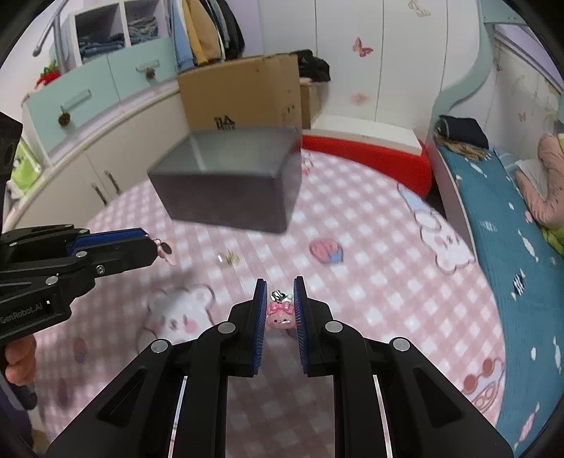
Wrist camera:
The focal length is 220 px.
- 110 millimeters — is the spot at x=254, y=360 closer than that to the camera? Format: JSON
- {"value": true}
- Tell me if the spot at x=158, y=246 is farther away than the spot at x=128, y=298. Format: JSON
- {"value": false}
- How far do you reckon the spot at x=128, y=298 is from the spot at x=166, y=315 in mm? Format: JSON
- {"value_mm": 55}
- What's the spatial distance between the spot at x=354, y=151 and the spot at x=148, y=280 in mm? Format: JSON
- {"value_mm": 1164}
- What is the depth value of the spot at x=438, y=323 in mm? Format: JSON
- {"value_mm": 132}
